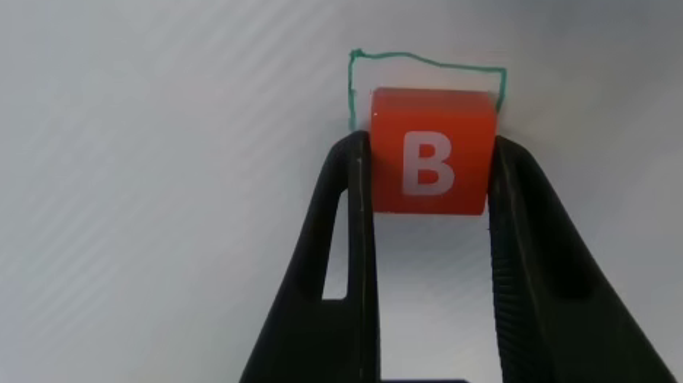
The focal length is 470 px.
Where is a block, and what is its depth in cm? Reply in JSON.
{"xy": [434, 125], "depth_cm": 11.0}
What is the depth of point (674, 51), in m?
0.12
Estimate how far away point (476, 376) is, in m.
0.18
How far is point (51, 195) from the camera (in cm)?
14.3
